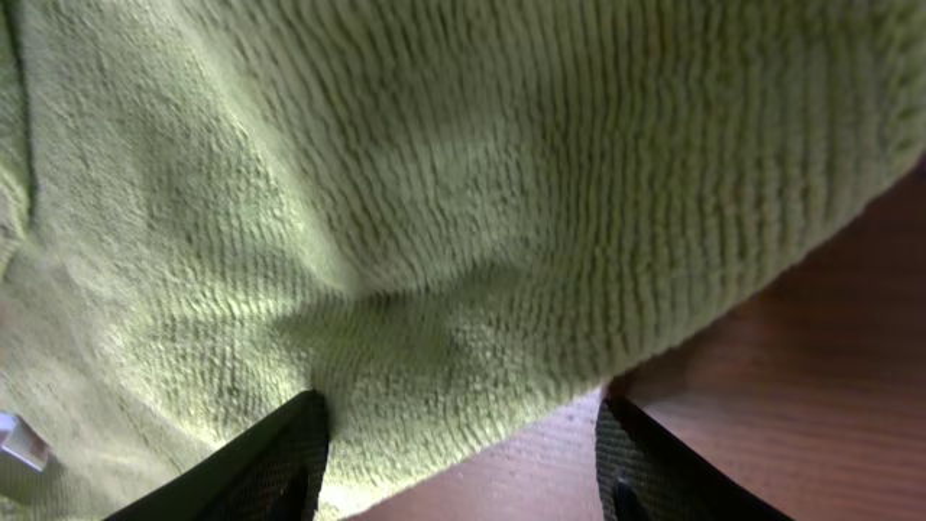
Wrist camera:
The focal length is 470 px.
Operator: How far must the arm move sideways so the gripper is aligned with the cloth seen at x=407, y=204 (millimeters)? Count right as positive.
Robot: -9
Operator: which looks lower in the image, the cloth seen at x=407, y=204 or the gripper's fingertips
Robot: the gripper's fingertips
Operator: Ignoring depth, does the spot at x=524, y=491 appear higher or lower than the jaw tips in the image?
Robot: lower
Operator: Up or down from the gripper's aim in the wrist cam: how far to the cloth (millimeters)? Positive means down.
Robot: -46
